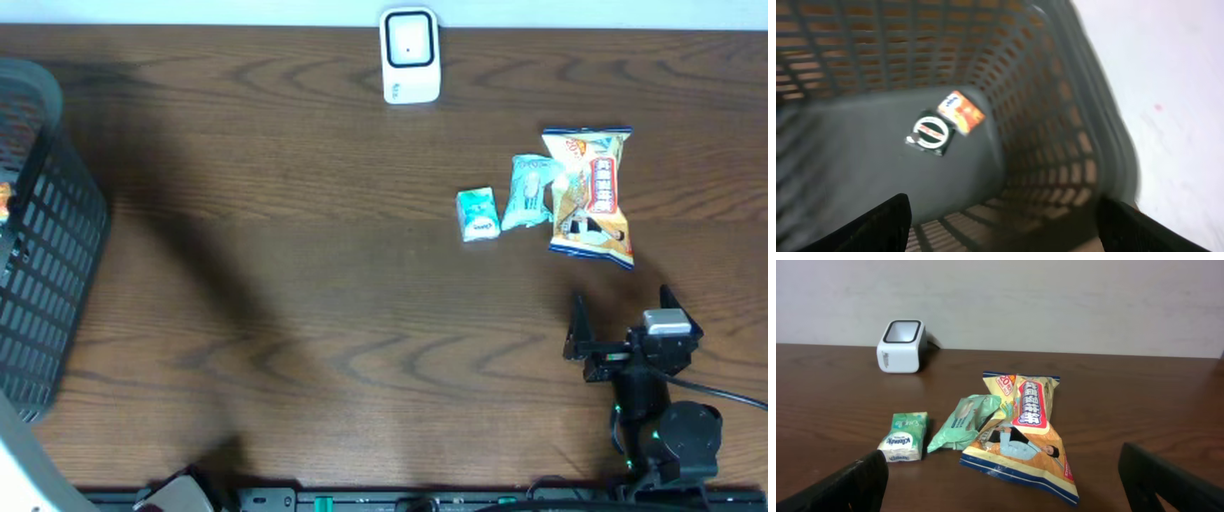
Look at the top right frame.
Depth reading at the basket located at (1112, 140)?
The basket located at (1112, 140) sits about 23.8 cm away.
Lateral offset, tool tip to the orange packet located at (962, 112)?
7.5 cm left to line up with the orange packet located at (962, 112).
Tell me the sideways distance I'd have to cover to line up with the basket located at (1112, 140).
That's 11.6 cm right.
